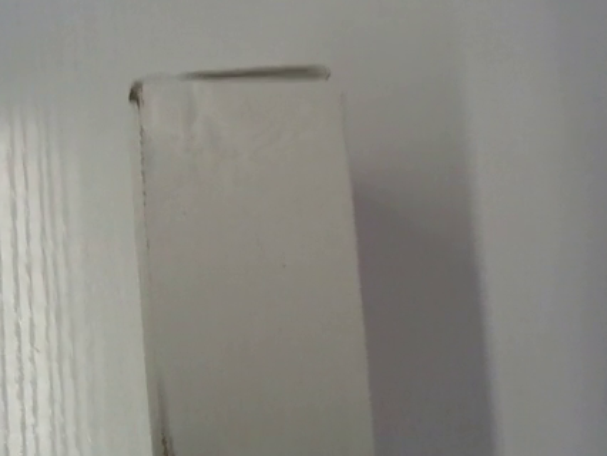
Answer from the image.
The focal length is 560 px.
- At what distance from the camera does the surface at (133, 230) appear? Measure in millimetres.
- 206 mm
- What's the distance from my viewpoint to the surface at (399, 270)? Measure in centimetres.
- 20.9 cm
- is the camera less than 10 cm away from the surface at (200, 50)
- nope
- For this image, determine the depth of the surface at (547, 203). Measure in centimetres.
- 21.4 cm
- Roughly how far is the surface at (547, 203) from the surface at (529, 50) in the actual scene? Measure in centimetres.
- 6.0 cm
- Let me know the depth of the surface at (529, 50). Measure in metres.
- 0.221 m
